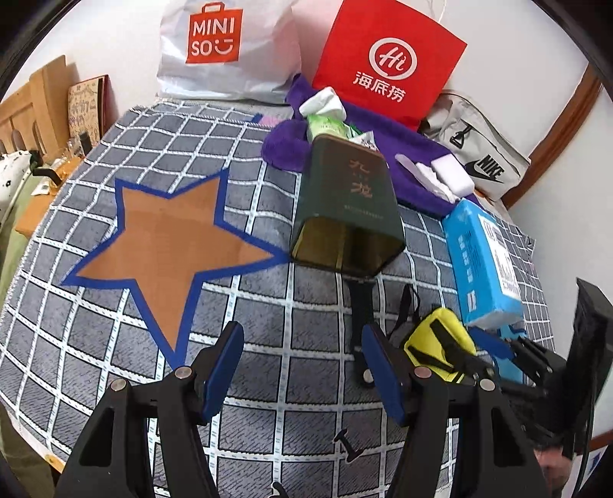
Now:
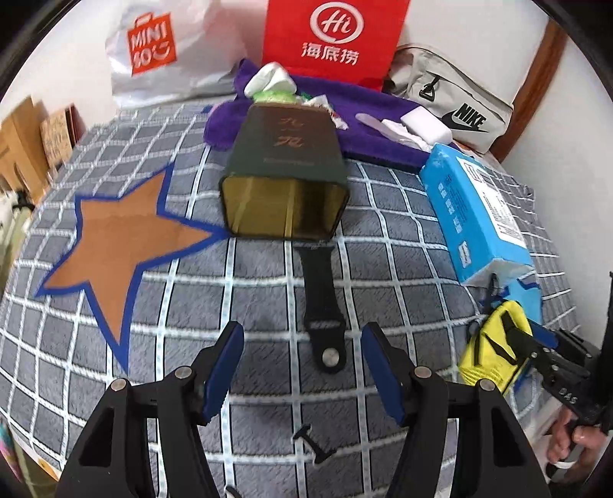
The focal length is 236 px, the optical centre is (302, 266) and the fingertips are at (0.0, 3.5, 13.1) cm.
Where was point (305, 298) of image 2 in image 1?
[351, 325]
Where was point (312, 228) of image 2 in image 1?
[358, 264]
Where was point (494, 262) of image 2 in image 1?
[494, 312]
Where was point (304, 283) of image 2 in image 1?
[351, 312]
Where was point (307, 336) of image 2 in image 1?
[352, 356]
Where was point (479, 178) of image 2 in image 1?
[493, 236]
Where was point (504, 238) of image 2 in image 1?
[505, 293]
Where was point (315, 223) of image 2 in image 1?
[361, 260]
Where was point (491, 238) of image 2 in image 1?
[496, 292]
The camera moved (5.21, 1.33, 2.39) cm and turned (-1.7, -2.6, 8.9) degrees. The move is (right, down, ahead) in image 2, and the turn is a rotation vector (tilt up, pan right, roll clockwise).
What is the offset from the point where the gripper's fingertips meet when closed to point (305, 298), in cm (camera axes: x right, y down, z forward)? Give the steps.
In image 1: (351, 325)
Lens distortion: small
Corrected for the turn = (351, 325) rotated by (1.7, 2.6, -8.9) degrees = (370, 309)
Disparity in x = 370 - 305 = 65 px
Pixels from centre = 370 - 302 = 68 px
Depth = (focal length * move right - pixels from centre * move ahead) / disparity = (236 * 5.21 - 68 * 2.39) / 65 = (1229.56 - 162.52) / 65 = 1067.04 / 65 = 16.4 cm
Right of the camera = (x - centre x) * depth / focal length = (305 - 302) * 16.4 / 236 = 0.2 cm
Down from the camera = (y - centre y) * depth / focal length = (298 - 266) * 16.4 / 236 = 2.2 cm
Offset = (right, down, depth) - fingertips = (0.2, 2.2, 16.4) - (0.0, 3.5, 13.1) = (0.2, -1.3, 3.3) cm
Between the fingers? no
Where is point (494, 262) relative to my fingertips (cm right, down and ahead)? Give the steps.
In image 1: (494, 312)
Lens distortion: too large to triangulate
Depth ≈ 14.7 cm
Right of the camera ≈ 15.8 cm
Down from the camera ≈ -0.3 cm
Offset = (right, down, depth) - fingertips = (15.8, -0.3, 14.7) - (0.0, 3.5, 13.1) = (15.8, -3.8, 1.6) cm
Between the fingers? no
